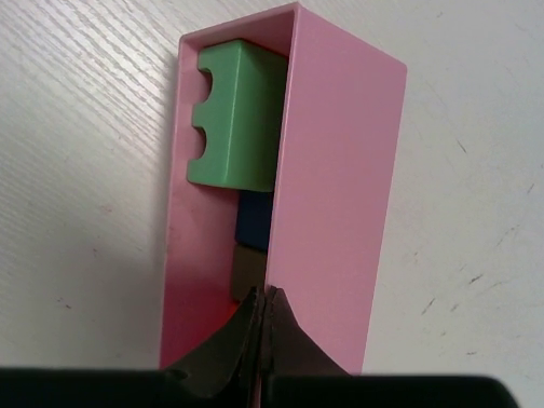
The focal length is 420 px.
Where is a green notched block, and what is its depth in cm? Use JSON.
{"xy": [240, 116], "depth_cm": 16.9}
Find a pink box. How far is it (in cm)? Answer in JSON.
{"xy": [345, 85], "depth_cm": 15.1}
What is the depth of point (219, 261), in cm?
21.3
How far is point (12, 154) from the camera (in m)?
0.188
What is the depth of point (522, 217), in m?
0.315
